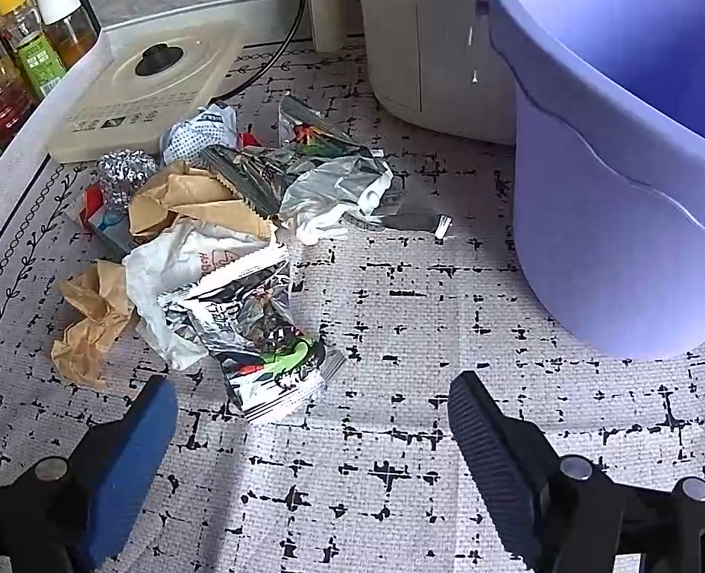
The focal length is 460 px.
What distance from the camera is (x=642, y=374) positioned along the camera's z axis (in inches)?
8.52

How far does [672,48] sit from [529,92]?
173 millimetres

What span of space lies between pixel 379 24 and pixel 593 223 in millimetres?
215

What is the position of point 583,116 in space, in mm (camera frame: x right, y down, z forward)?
(65, -45, 109)

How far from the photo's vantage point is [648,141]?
3.71 inches

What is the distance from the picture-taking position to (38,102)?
0.419 metres

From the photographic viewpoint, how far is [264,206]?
0.741 ft

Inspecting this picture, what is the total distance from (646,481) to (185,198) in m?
0.287

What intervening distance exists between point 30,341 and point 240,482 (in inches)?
7.61

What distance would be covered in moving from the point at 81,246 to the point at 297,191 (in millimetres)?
209

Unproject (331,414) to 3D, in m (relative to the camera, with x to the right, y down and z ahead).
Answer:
(-0.010, 0.065, 0.227)

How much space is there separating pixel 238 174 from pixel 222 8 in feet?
1.140

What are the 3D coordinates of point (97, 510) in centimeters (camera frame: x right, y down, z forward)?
(-4.4, 4.1, 6.5)

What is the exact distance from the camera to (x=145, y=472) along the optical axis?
0.291 feet

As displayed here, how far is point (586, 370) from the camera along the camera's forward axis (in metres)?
0.223

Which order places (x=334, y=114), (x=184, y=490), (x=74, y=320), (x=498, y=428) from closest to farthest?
(x=498, y=428)
(x=184, y=490)
(x=74, y=320)
(x=334, y=114)

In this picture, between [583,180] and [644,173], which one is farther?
[583,180]

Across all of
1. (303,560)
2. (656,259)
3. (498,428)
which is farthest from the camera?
(303,560)

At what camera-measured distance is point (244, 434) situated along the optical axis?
0.729 feet

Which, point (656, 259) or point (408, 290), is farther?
point (408, 290)

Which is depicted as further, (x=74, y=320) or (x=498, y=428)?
(x=74, y=320)

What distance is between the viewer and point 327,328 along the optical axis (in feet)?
0.841

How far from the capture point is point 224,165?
239 mm
